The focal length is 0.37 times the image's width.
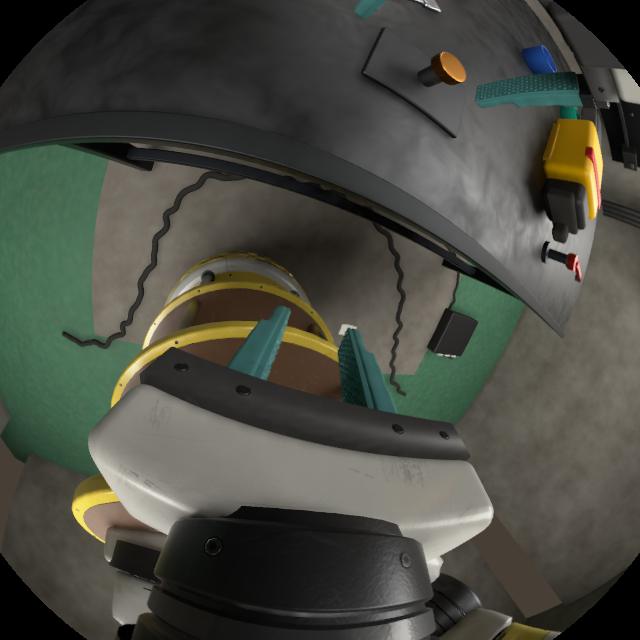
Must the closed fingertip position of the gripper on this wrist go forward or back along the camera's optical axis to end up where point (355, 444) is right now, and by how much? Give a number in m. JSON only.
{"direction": "back", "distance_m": 0.127}

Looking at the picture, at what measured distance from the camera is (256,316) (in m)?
0.561

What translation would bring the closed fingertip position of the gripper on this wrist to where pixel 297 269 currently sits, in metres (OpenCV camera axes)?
(-0.092, -0.224, 0.812)

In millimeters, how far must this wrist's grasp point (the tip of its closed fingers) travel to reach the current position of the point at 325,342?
202

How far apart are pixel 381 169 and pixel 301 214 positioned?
779 mm

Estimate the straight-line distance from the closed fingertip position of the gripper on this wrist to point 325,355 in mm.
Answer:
203

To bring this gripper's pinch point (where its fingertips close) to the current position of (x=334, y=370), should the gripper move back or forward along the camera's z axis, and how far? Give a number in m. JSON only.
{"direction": "forward", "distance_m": 0.217}

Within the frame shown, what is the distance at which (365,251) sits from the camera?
1.058 metres

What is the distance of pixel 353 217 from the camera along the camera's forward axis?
0.970 metres

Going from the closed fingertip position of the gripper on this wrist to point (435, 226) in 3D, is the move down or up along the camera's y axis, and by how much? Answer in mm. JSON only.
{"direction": "up", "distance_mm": 107}

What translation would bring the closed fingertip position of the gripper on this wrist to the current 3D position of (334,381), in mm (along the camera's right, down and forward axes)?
(30, 100, 229)

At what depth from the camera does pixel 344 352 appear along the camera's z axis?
0.165 m

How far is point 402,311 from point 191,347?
117.8cm

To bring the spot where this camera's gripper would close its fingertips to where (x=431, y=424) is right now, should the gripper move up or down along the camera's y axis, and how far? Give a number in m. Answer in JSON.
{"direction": "down", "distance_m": 0.030}

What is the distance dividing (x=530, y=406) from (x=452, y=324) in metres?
1.520

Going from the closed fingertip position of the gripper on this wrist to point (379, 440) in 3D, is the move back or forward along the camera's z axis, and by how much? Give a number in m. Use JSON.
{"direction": "back", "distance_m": 0.123}

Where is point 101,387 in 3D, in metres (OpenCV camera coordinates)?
(-1.223, 0.378, 0.898)

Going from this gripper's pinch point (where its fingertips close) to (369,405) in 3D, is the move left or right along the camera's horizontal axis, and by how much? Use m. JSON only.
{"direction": "right", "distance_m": 0.025}

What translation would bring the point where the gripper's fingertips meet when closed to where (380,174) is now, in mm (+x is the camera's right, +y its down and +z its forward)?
(60, -144, 3)

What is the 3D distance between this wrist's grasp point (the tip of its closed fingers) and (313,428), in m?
0.127
